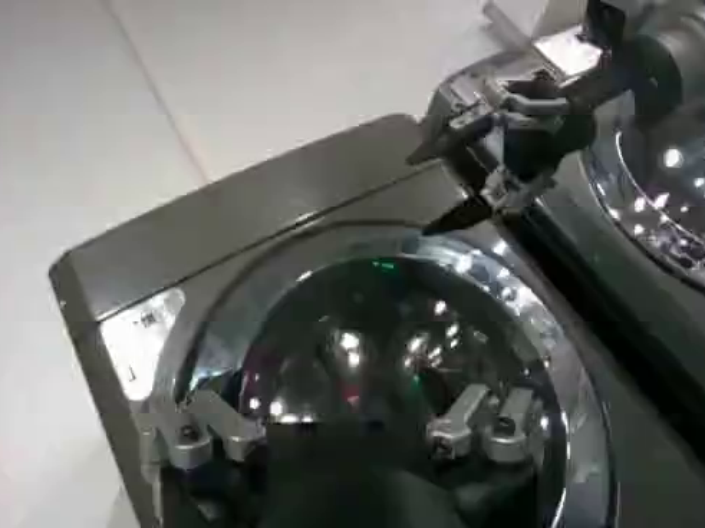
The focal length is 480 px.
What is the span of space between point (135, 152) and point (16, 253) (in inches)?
21.36

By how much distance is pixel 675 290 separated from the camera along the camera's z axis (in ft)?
2.593

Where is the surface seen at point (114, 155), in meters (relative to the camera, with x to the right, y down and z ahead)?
(-0.891, -0.406, 1.705)

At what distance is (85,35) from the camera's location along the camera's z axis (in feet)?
6.462

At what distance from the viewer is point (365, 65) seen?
2.056 metres

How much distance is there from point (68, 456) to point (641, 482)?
133.1cm

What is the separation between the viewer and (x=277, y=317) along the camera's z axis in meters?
0.653

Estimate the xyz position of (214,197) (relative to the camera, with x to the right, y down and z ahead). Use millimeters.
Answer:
(-225, -108, 756)

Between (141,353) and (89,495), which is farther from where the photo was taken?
(89,495)

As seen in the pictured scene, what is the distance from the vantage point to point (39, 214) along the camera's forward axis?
1.560m

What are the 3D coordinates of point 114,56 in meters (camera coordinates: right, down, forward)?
(-1.009, -0.879, 1.930)

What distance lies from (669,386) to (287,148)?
1.432 meters

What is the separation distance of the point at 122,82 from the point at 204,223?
4.929 feet

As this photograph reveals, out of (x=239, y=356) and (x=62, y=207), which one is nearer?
(x=239, y=356)

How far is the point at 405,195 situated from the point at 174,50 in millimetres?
1664

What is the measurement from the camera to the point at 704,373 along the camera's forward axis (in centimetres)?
71.9

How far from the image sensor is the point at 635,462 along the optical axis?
0.679 metres

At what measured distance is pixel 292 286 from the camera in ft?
2.193

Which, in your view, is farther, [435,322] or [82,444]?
[82,444]

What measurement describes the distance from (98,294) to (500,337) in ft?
1.911

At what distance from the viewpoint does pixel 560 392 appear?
0.650m
